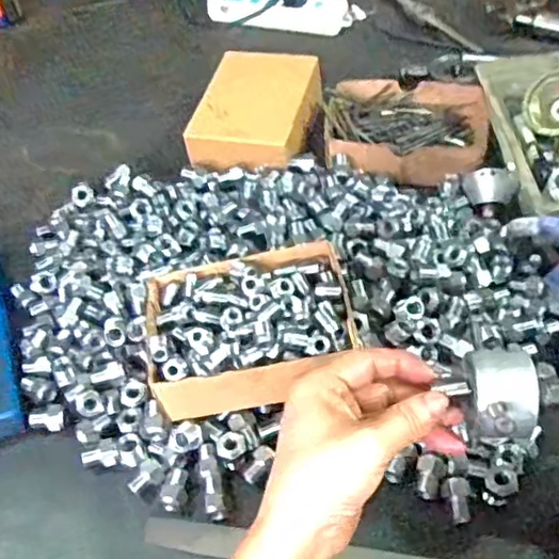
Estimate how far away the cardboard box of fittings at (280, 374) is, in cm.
51.1
